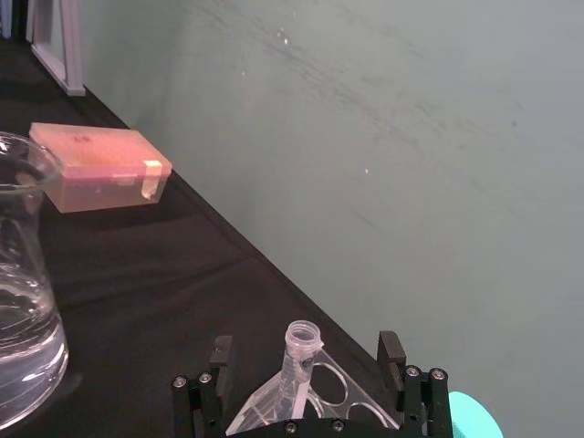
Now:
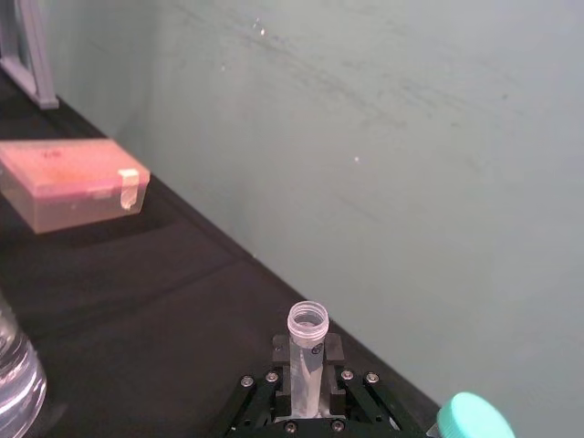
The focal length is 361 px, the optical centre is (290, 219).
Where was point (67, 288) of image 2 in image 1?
[88, 267]
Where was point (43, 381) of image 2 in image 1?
[66, 352]
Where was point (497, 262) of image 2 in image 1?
[495, 283]
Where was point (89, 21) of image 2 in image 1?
[116, 15]
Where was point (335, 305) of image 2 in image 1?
[332, 313]
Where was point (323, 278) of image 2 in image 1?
[322, 285]
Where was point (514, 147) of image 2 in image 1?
[520, 173]
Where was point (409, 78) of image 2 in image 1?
[424, 99]
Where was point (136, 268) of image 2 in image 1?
[152, 255]
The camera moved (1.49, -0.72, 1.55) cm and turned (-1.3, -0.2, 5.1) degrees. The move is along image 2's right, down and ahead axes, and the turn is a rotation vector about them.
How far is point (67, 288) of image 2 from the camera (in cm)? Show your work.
Same point in image 1: (88, 267)
Lens distortion: small
Without the rotation = (88, 267) rotated by (1.3, 0.2, -5.1) degrees = (95, 276)
Shift in x = 95 - 67 = 28 px
Pixels from centre = 95 - 290 = -195 px
Depth = (focal length × move right - pixels from centre × move ahead) / shift = (361 × 1.49 - (-195) × 1.55) / 28 = (537.89 - (-302.25)) / 28 = 840.14 / 28 = 30.0 cm
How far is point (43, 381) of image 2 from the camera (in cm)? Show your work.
Same point in image 1: (66, 352)
Lens distortion: small
Without the rotation = (66, 352) rotated by (1.3, 0.2, -5.1) degrees = (82, 362)
Shift in x = 82 - 43 = 39 px
Pixels from centre = 82 - 290 = -208 px
Depth = (focal length × move right - pixels from centre × move ahead) / shift = (361 × 1.49 - (-208) × 1.55) / 39 = (537.89 - (-322.4)) / 39 = 860.29 / 39 = 22.1 cm
